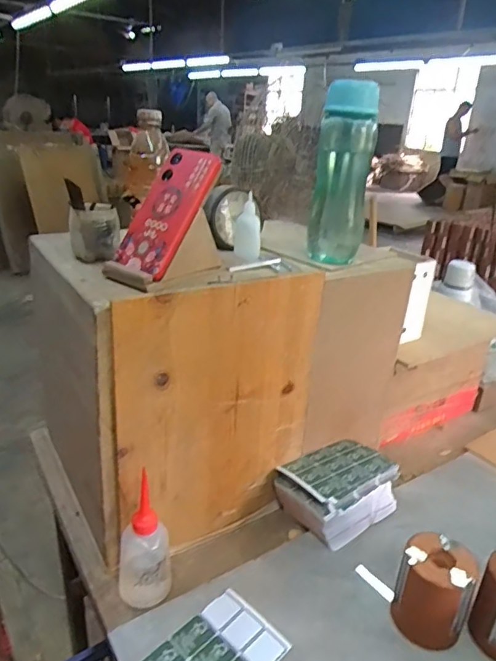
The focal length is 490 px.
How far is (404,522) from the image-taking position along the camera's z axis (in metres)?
0.74

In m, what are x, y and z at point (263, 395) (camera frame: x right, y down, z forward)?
(0.020, 0.087, 0.658)

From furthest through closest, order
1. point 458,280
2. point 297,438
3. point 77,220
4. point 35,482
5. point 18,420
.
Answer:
point 18,420, point 35,482, point 458,280, point 297,438, point 77,220

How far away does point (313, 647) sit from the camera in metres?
0.56

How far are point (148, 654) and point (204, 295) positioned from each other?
0.40 metres

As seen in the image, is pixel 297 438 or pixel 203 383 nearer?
pixel 203 383

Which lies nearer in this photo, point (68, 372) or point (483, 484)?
point (483, 484)

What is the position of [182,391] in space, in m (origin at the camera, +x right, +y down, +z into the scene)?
(-0.077, 0.072, 0.580)

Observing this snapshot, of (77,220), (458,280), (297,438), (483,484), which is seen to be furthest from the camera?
(458,280)

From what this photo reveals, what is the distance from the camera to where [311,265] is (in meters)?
0.68

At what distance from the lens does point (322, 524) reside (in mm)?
660

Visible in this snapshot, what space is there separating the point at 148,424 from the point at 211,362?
0.333ft

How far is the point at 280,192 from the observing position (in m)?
1.71

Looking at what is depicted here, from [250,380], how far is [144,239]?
218 millimetres

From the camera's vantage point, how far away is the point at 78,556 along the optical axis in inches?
26.02

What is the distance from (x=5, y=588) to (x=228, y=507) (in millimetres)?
973

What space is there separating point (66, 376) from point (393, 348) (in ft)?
5.45

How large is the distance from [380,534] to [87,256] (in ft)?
1.85

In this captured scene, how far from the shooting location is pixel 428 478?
33.52 inches

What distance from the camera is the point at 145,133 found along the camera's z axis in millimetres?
677

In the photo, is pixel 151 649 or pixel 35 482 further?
pixel 35 482

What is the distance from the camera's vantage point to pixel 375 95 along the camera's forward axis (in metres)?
0.64

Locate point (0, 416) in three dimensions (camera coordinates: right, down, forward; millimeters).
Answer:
(-1002, 350, 1997)
